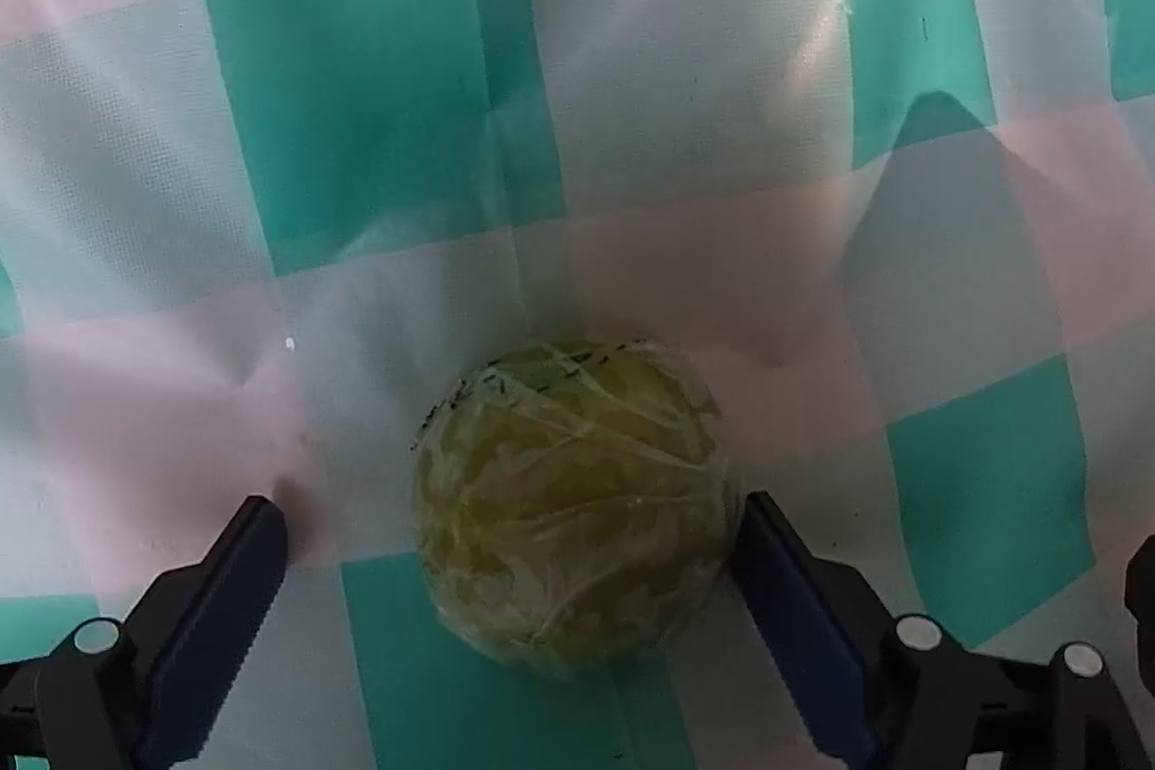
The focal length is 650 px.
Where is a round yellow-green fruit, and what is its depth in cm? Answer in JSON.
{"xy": [570, 516], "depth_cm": 8.9}
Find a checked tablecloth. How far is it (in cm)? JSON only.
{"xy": [356, 119], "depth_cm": 10.2}
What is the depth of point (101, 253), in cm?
10.0
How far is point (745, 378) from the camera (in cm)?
12.2
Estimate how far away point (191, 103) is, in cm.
9.2
